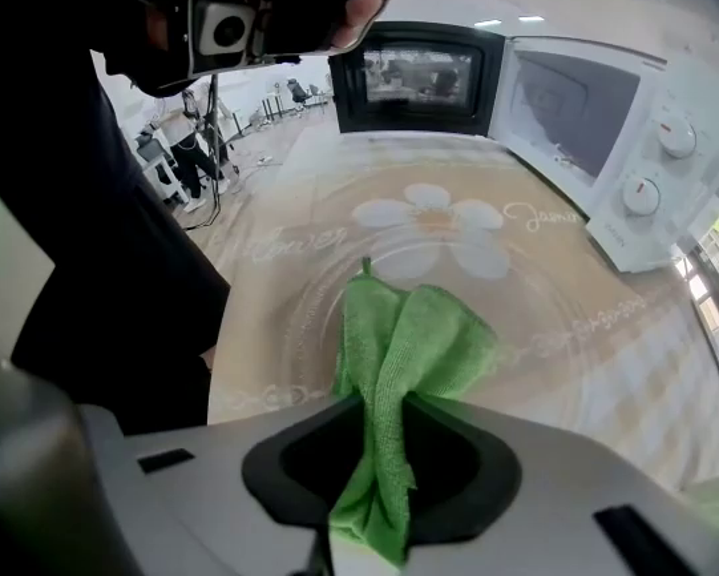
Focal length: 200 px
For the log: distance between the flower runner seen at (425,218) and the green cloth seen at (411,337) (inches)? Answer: 6.1
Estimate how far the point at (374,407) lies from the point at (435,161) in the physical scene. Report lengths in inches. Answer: 14.8
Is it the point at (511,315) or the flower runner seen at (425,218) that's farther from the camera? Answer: flower runner seen at (425,218)
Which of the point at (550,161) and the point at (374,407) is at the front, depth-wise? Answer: point at (374,407)
